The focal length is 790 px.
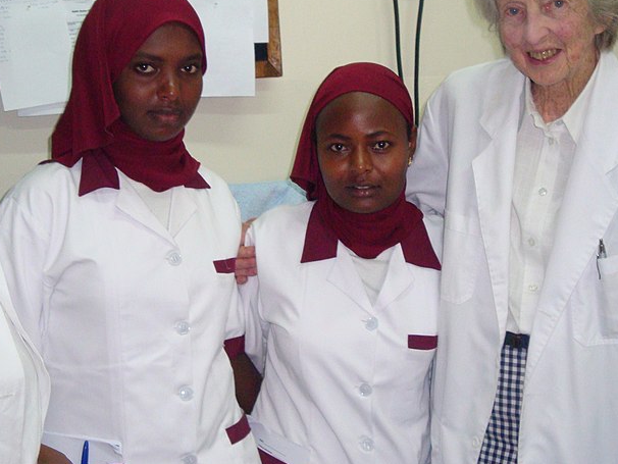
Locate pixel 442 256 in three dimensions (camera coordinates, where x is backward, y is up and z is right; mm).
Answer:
(-1622, -49, 269)

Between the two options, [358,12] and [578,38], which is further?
[358,12]

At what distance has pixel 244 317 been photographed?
63.1 inches

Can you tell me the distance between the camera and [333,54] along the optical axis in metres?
2.23

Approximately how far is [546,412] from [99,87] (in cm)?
99

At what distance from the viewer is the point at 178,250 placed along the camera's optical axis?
1.43 meters

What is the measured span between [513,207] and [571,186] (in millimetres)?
131

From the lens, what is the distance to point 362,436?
4.93 feet

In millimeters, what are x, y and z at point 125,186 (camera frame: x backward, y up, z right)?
(-1442, 84, -336)

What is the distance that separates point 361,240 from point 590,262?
0.42m

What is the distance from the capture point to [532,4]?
57.8 inches

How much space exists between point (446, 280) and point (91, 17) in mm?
840

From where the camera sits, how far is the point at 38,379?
3.88 ft

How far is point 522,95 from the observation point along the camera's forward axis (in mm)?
1631

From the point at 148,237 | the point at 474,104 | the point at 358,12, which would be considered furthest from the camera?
the point at 358,12

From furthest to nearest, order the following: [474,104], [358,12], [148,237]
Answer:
[358,12] → [474,104] → [148,237]

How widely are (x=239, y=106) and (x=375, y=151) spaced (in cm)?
73

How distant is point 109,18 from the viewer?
4.63 feet

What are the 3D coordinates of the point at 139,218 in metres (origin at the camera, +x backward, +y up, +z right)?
(-1.41, 0.02, -0.30)

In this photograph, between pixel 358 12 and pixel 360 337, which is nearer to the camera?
pixel 360 337

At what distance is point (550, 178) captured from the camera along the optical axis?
5.07ft

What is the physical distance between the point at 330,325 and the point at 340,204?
0.23 m

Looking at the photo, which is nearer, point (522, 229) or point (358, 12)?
point (522, 229)
